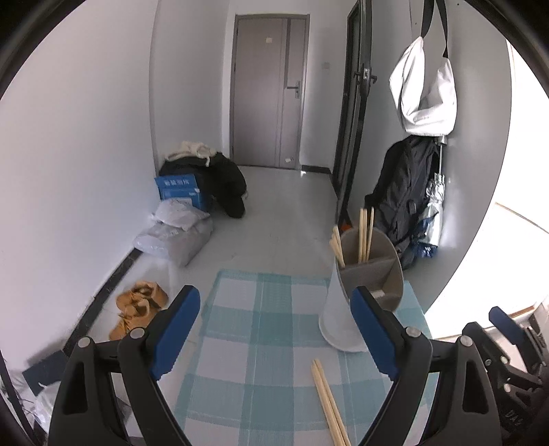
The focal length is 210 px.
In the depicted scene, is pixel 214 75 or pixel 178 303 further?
pixel 214 75

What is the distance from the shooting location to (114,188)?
79.4 centimetres

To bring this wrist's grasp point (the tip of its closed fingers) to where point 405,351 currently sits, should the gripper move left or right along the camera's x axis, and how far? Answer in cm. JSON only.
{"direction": "right", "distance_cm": 5.0}

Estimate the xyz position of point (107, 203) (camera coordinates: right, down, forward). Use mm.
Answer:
(-786, -145, 765)

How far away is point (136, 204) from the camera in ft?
3.252

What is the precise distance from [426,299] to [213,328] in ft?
1.855

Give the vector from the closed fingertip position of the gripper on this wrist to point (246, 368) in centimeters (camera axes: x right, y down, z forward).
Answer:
(-4.1, 16.8, 14.0)

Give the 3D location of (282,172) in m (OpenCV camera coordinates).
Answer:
(0.104, -0.715, 2.392)

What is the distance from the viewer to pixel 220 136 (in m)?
2.235

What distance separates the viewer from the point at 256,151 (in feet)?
7.994

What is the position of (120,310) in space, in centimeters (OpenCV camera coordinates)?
(-70.1, 35.0, 73.2)

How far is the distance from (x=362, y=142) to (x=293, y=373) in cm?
106.3

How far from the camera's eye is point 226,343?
30.4cm

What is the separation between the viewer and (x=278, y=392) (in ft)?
0.792

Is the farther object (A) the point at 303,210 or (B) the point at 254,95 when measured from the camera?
(B) the point at 254,95

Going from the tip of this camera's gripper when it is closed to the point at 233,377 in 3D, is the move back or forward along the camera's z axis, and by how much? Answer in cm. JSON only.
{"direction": "forward", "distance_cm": 12.6}

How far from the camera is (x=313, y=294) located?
40.9cm

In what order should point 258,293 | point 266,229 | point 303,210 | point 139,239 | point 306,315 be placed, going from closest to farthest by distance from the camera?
point 306,315
point 258,293
point 139,239
point 266,229
point 303,210

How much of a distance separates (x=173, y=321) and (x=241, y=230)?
127.9cm

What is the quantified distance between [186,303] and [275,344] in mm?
267

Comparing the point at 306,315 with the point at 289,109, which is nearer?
the point at 306,315

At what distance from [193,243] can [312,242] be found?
2.288 feet

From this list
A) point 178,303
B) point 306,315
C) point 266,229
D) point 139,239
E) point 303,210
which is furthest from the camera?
point 303,210

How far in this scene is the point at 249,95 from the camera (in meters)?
2.040

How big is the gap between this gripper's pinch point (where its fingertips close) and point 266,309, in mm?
262

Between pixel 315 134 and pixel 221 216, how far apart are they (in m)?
1.540

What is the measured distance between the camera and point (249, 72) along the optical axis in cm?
187.3
